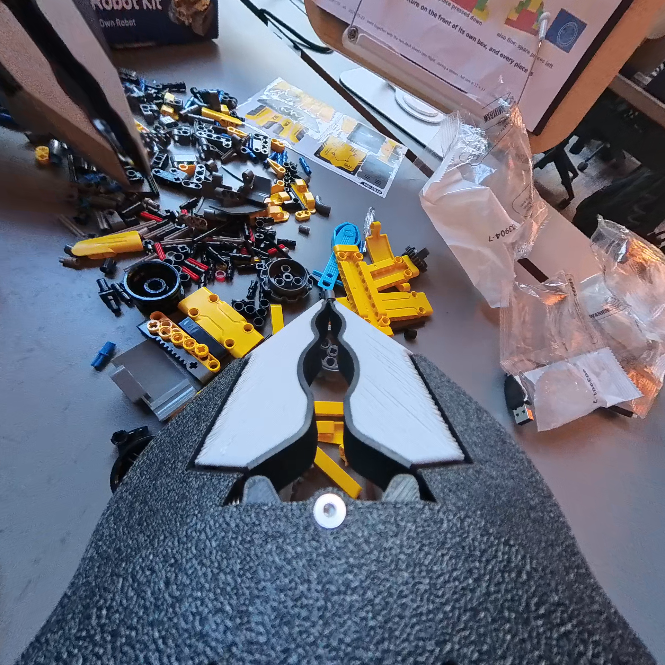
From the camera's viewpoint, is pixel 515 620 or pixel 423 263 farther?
pixel 423 263

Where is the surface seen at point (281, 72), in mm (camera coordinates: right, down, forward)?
(-68, -350, 375)

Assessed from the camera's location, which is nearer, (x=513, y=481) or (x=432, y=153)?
(x=513, y=481)

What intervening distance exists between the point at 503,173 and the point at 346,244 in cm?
14.3

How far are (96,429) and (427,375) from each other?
170 mm

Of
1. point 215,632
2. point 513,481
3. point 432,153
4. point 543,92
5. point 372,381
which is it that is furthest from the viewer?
point 432,153

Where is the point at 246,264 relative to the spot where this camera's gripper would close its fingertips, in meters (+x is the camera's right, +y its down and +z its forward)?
(-0.066, -0.039, 0.064)

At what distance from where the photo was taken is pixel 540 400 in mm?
211

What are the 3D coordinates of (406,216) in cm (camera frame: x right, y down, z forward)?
(8.2, -12.8, 30.8)

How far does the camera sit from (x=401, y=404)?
0.08 m

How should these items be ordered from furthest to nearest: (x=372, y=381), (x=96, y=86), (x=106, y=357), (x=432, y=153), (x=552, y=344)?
1. (x=432, y=153)
2. (x=552, y=344)
3. (x=96, y=86)
4. (x=106, y=357)
5. (x=372, y=381)

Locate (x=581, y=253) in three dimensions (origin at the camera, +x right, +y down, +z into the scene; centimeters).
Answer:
(34.0, -10.8, 38.1)

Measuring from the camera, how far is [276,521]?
0.164 ft

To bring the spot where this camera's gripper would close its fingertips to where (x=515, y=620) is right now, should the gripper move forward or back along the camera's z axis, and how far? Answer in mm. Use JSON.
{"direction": "back", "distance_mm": 113}

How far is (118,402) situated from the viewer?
0.511ft

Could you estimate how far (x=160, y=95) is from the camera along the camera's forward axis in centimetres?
27.4

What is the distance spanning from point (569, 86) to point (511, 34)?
0.08m

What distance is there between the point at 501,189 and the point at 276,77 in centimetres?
32.9

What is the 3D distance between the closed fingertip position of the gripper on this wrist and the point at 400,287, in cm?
11.5

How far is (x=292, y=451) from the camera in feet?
0.22

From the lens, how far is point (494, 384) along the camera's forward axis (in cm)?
23.6

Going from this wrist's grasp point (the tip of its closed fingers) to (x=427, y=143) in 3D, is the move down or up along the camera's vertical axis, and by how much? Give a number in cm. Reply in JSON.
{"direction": "up", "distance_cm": 25.1}

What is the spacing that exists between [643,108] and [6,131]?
1615mm

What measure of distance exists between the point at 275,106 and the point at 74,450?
0.39 m

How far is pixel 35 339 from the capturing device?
6.25 inches

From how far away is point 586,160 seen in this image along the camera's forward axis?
2.35 metres

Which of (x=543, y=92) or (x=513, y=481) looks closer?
(x=513, y=481)
